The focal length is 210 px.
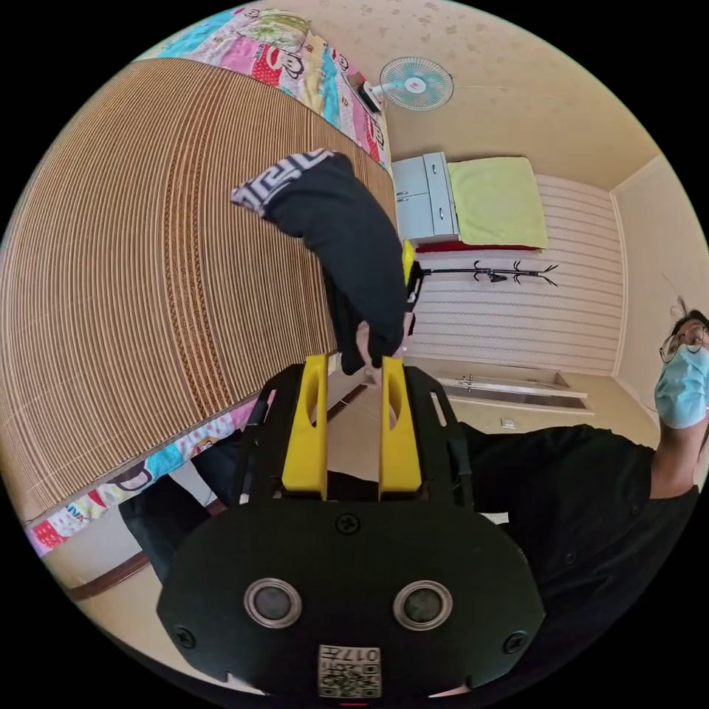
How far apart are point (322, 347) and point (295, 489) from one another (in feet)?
1.800

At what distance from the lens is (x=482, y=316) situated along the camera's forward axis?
6.486ft

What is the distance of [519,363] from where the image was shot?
6.312 feet

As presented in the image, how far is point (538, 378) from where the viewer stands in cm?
184.8

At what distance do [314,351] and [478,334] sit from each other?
83.04 inches

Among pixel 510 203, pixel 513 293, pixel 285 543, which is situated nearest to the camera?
pixel 285 543

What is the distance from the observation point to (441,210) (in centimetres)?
148.1

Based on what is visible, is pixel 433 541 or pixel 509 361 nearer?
pixel 433 541

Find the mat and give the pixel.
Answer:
(148, 295)

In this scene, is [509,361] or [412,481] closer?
[412,481]

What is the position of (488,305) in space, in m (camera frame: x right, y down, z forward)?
(1.392, -0.604, 1.904)

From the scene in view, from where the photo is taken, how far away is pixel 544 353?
1.746m

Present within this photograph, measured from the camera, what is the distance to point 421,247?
1.932m

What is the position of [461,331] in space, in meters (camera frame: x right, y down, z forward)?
(1.173, -0.349, 2.148)

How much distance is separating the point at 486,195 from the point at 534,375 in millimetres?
1963

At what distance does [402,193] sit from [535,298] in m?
1.708

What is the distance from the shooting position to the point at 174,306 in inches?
9.65

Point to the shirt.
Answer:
(347,244)

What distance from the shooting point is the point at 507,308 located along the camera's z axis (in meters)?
1.816
